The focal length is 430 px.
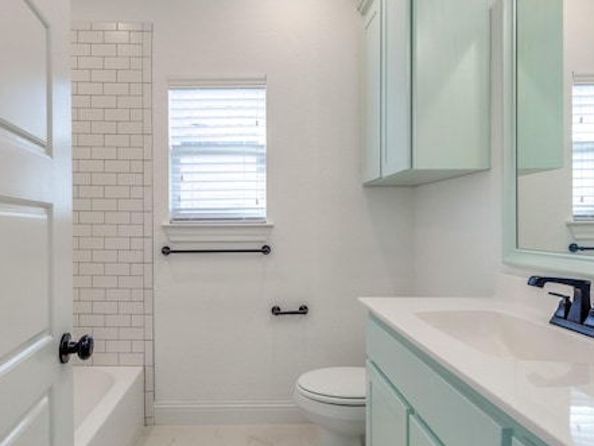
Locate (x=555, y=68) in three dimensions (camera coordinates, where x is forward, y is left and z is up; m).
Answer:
(1.46, -0.80, 0.48)

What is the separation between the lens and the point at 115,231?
2344 mm

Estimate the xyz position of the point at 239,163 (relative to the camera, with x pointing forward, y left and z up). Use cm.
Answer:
(245, 34, 34)

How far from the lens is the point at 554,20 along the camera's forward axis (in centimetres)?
146

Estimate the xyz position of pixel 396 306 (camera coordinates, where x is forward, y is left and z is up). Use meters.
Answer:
(1.51, -0.33, -0.29)

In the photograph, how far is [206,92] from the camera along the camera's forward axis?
95.1 inches

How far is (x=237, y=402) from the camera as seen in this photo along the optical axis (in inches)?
95.3

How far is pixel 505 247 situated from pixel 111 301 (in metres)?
1.98

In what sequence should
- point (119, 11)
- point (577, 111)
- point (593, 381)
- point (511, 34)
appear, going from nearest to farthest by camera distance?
point (593, 381)
point (577, 111)
point (511, 34)
point (119, 11)

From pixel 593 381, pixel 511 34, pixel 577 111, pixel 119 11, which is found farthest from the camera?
pixel 119 11

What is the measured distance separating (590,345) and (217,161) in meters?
1.86

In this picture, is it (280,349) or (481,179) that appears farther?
(280,349)

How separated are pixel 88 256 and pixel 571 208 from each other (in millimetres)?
2239

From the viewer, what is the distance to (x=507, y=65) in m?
1.68

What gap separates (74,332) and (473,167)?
220 centimetres

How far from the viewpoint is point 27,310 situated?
30.2 inches

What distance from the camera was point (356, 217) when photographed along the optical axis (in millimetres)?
2529

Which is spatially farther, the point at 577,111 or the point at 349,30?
the point at 349,30

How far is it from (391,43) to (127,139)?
147 centimetres

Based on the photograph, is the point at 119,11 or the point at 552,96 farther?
the point at 119,11

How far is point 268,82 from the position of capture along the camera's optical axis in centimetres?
246

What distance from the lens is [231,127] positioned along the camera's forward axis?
8.01 feet

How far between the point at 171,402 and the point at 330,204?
147cm
